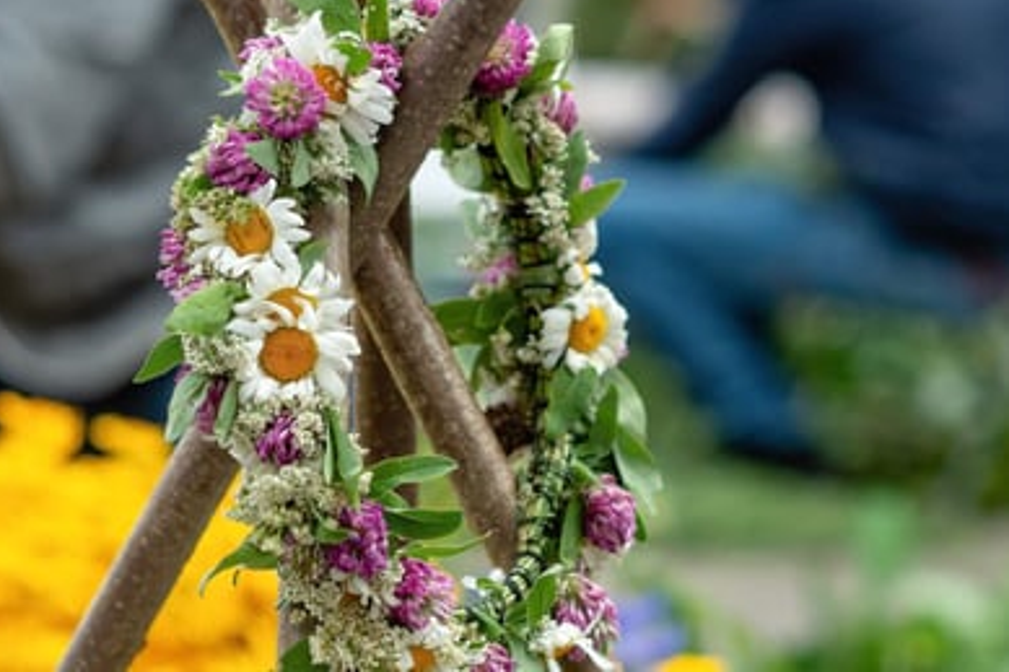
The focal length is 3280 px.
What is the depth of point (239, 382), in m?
1.219
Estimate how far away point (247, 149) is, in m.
1.225
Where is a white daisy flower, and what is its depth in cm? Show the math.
Location: (294, 341)
Opposite edges: (289, 273), (296, 400)
Apparent size = sqrt((296 - 289)^2 + (400 - 273)^2) = 127 px
Physical size ≈ 4.7 cm
Distance from the camera = focal length * physical size / apparent size = 3280 * 4.7 / 127 = 121.4 cm
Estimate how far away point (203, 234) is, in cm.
123.2
